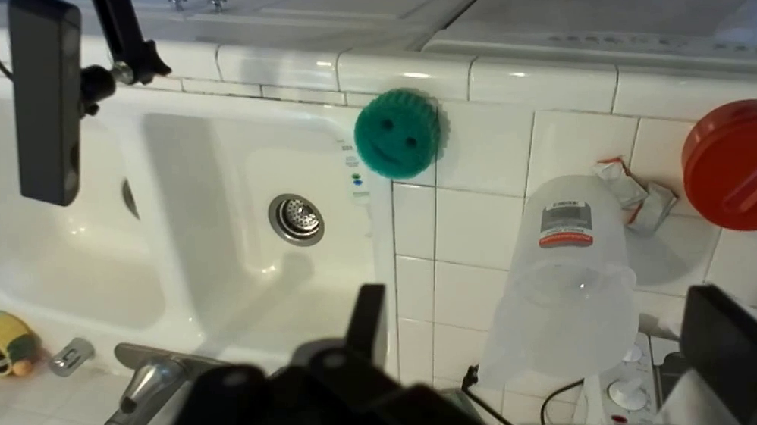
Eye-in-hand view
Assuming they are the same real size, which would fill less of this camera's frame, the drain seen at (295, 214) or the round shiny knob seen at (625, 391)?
the drain
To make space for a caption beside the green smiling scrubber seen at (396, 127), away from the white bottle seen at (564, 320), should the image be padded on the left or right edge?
left
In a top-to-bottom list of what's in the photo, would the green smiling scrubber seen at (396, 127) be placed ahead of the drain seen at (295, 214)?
yes
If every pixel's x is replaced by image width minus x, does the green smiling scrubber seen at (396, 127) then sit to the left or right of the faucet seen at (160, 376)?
left
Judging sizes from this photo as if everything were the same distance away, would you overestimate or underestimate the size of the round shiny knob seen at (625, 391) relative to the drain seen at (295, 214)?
overestimate
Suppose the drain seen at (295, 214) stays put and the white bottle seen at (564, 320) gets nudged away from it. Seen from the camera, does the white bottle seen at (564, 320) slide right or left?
right
